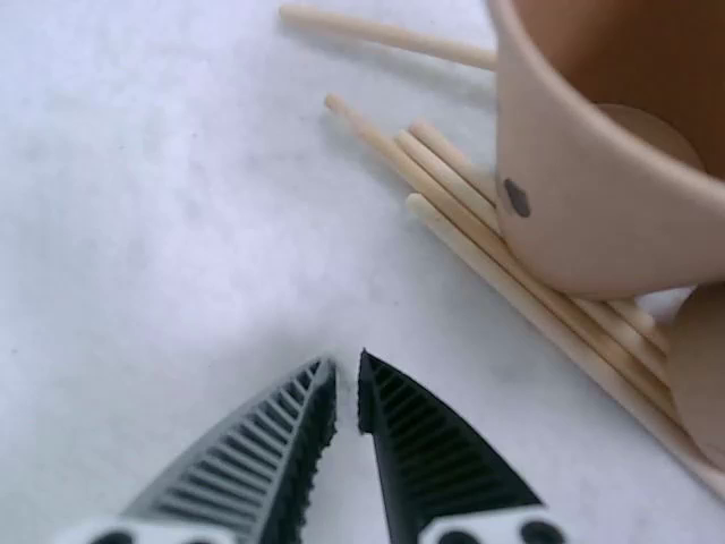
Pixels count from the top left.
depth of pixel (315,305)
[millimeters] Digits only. 145
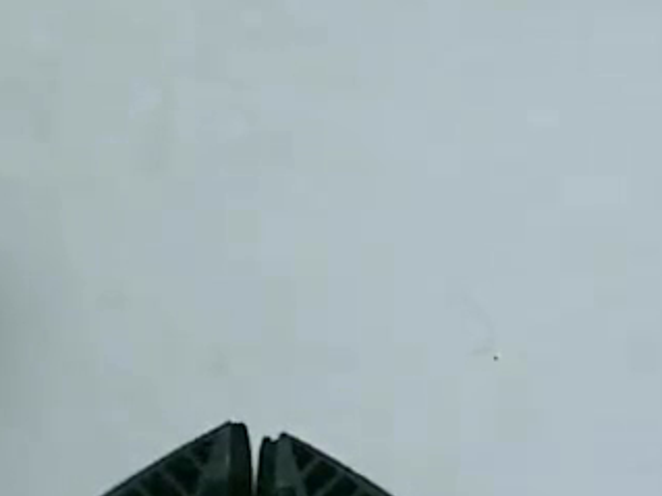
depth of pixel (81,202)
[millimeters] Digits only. 190
